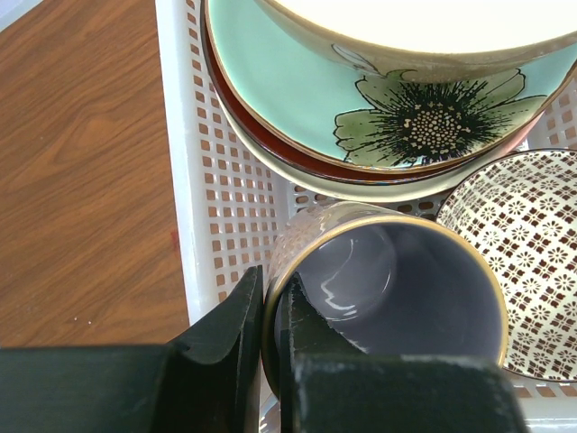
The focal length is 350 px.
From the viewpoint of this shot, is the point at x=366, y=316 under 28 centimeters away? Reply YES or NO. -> YES
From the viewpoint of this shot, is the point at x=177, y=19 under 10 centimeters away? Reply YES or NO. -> NO
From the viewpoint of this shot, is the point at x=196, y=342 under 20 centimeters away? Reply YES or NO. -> YES
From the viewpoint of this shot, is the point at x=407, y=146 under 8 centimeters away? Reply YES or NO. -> NO
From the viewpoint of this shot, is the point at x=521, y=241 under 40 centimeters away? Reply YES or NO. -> YES
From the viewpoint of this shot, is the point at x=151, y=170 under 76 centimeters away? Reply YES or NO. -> YES
